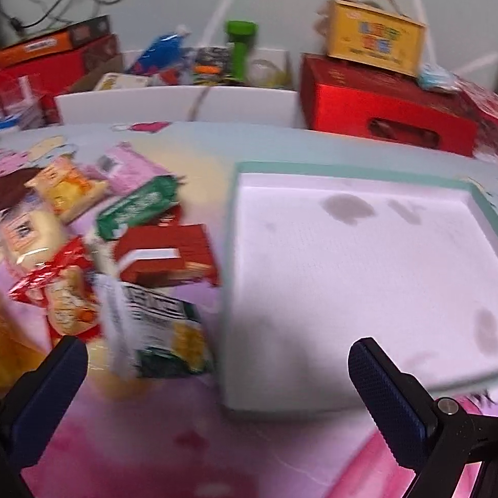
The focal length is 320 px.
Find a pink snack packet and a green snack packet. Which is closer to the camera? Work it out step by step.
Pink snack packet: at (123, 167), depth ≈ 29.6 cm
Green snack packet: at (154, 197), depth ≈ 24.8 cm
Comparison: 24.8 < 29.6
Closer to the camera: green snack packet
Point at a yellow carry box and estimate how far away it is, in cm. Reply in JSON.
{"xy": [364, 34], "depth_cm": 47.2}
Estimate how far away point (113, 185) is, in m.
0.298
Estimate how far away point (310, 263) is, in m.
0.246
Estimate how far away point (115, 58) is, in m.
0.643
